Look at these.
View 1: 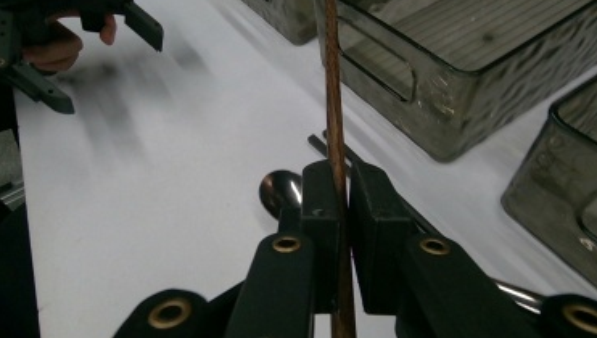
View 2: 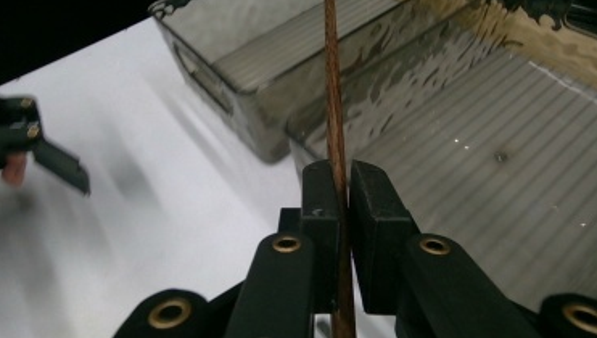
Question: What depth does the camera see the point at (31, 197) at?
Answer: Approx. 11 inches

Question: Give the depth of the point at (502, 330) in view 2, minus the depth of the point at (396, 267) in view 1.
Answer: -1 inch

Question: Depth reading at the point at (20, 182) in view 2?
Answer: Approx. 9 inches

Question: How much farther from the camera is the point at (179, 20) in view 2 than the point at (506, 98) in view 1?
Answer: 4 inches

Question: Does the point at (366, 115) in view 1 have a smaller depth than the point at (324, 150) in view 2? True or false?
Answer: False

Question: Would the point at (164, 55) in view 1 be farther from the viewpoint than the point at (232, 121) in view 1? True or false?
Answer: True

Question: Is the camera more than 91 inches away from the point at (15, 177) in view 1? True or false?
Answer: False

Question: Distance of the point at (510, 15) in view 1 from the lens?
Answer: Approx. 12 inches

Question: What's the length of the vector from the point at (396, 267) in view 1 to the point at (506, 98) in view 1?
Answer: Approx. 7 inches

